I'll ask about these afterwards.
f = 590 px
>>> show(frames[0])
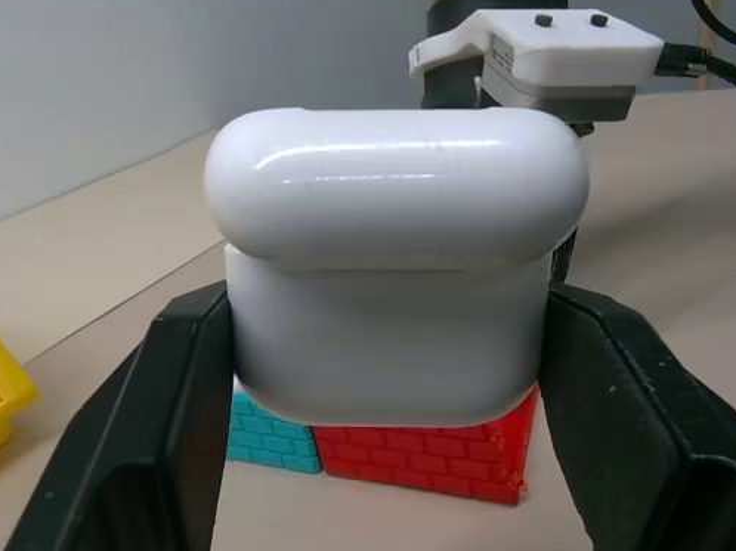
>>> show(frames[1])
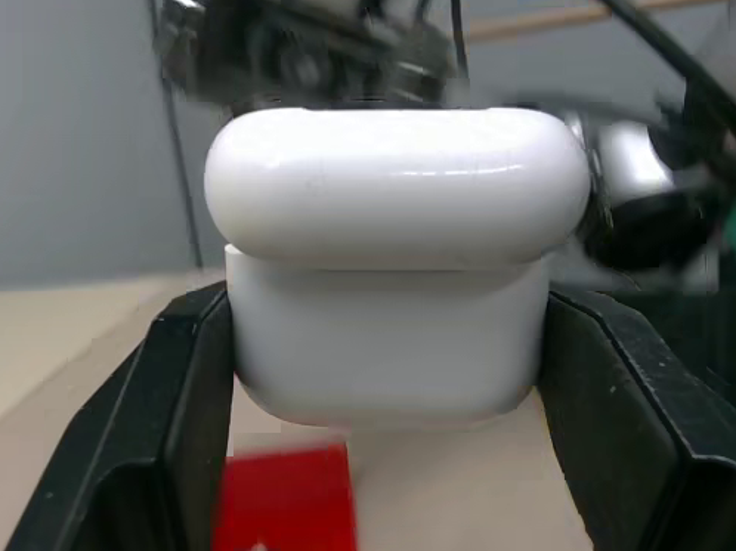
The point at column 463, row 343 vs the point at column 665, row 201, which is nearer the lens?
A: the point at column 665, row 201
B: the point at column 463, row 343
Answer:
B
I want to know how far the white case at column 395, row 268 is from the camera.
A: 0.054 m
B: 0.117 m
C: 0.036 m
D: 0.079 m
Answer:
D
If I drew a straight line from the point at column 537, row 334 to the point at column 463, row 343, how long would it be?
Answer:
0.011 m.
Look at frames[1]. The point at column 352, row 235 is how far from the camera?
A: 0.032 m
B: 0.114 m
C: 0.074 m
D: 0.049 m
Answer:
C
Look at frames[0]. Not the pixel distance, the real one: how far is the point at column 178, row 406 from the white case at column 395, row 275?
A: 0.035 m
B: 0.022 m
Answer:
A
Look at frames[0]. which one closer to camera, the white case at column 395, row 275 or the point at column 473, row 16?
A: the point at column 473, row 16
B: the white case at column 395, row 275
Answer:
B
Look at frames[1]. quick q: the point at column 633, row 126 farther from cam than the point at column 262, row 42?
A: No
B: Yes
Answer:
B
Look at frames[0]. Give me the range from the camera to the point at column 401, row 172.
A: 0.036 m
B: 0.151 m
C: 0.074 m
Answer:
C
